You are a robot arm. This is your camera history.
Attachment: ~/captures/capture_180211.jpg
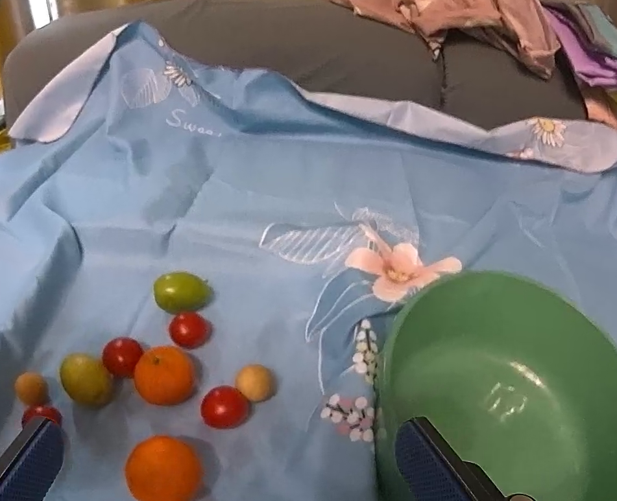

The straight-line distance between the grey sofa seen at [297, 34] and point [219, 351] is 48 centimetres.
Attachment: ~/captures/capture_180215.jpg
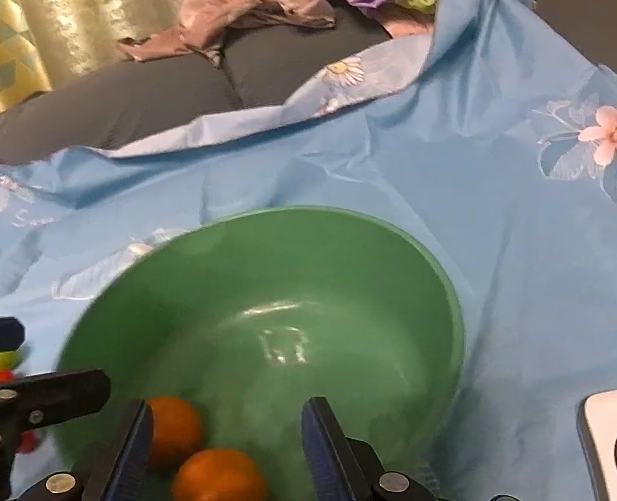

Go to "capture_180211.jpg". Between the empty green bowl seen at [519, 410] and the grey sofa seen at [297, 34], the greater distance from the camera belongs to the grey sofa.
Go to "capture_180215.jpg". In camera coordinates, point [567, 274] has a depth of 29 centimetres.
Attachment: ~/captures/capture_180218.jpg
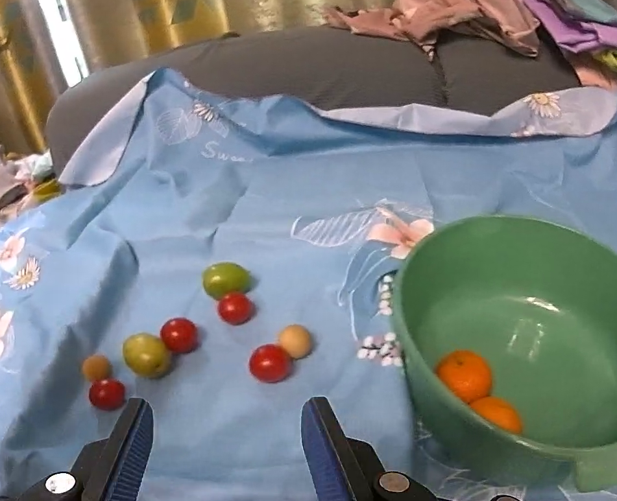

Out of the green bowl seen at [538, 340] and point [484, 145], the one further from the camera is point [484, 145].
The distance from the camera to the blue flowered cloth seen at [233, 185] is 53 centimetres.
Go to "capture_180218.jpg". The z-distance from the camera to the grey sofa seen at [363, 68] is 62 centimetres.
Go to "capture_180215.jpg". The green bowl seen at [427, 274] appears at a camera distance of 19 centimetres.
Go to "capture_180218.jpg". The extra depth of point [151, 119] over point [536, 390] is 38 centimetres.
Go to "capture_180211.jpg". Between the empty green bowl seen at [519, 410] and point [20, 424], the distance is 37 centimetres.
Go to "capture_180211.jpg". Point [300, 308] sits 32 centimetres from the camera.
